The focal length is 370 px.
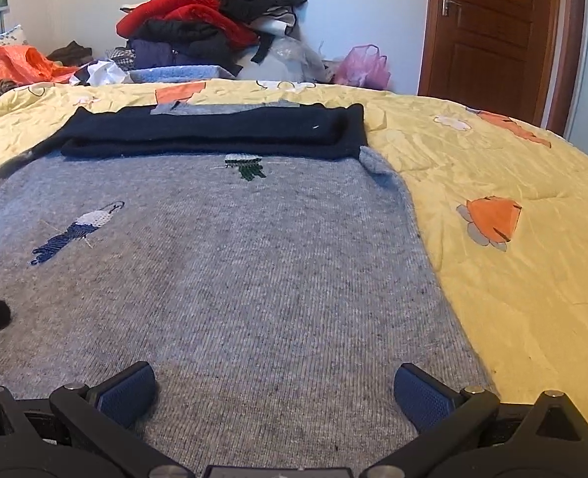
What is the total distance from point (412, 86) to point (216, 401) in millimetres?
2396

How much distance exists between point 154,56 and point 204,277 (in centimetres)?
161.4

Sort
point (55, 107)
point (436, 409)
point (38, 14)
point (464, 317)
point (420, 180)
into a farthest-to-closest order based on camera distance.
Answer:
point (38, 14) > point (55, 107) > point (420, 180) > point (464, 317) > point (436, 409)

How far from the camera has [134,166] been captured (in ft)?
1.020

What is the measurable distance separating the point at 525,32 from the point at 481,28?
325 mm

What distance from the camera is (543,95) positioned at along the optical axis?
194.1 centimetres

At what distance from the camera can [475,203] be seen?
28.0cm

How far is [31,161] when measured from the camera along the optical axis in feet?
1.097

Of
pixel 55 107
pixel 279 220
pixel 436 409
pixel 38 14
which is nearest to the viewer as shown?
pixel 436 409

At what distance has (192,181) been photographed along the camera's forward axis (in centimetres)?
28.0

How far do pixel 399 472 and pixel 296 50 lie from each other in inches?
76.41

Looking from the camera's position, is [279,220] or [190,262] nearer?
[190,262]

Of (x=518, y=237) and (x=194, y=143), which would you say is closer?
(x=518, y=237)

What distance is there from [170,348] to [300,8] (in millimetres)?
2348

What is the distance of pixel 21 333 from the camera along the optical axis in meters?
0.141

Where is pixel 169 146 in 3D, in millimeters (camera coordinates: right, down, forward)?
(-120, -93, 340)

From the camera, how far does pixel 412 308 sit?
0.170 m

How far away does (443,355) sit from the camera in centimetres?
14.3

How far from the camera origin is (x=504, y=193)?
1.021ft

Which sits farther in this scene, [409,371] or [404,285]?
[404,285]

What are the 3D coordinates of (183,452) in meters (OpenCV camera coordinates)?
(-0.037, 0.071, 0.105)

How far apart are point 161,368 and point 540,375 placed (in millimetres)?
175

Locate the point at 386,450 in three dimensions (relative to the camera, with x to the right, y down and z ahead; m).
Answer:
(0.033, 0.072, 0.110)
